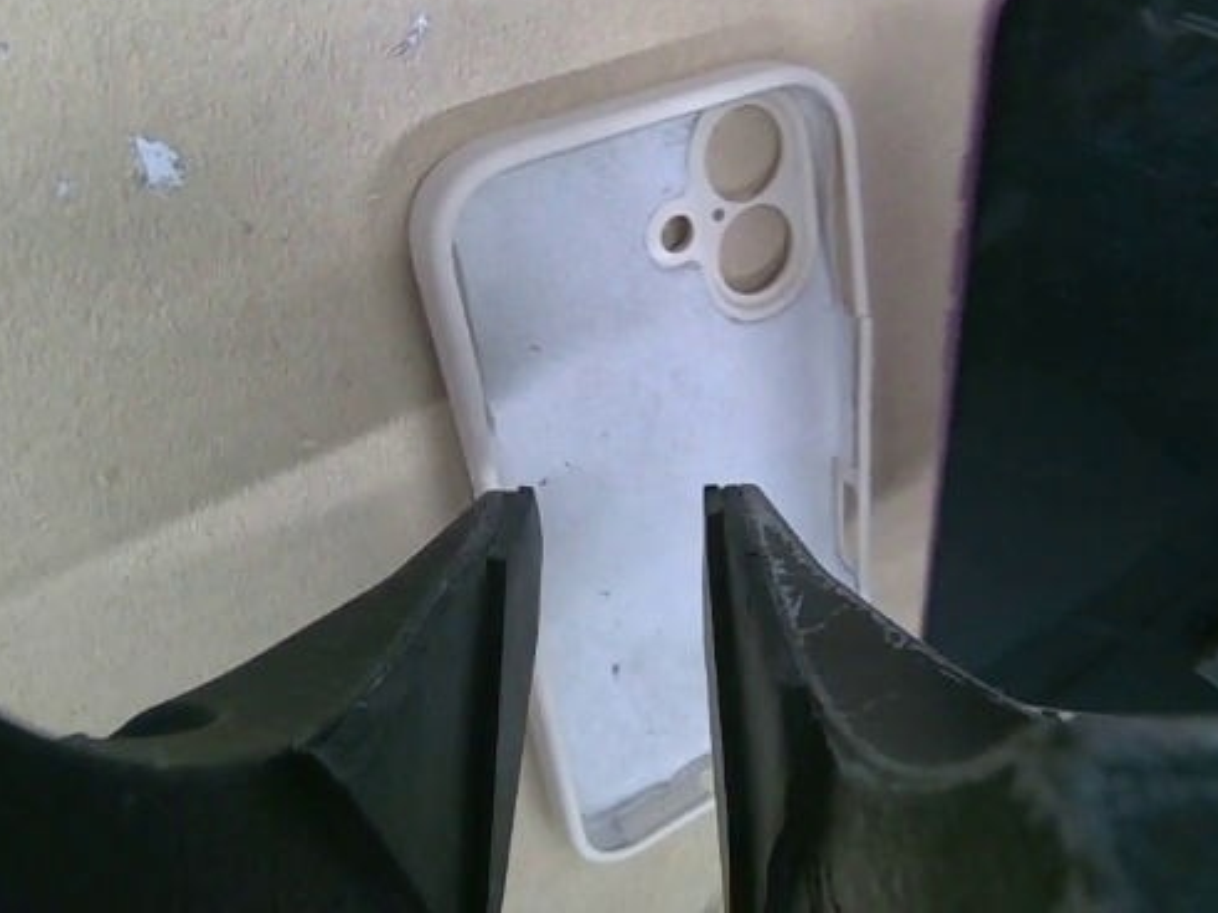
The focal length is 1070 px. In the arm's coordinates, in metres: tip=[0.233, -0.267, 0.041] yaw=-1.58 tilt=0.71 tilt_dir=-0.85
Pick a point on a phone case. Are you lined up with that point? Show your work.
Phone case: at (653, 356)
Spot straight below the gripper: (522, 415)
Gap right in the image ≈ 0.025 m
Gap up in the image ≈ 0.004 m
Image right, in the arm's axes = (cos(yaw), sin(yaw)) = (cos(-1.58), sin(-1.58)) = (-0.009, -1.000)
Image up, in the arm's axes = (-sin(yaw), cos(yaw)) = (1.000, -0.009)
Move = gap right × image right + gap up × image up = 0.025 × (-0.009, -1.000) + 0.004 × (1.000, -0.009) = (0.004, -0.025) m
Goal = tip + move = (0.233, -0.267) + (0.004, -0.025) = (0.237, -0.292) m
Distance to move = √(0.004² + (-0.025)²) = 0.025 m
Lined up (within 0.02 m)? 0.025 ≥ 0.02, so no
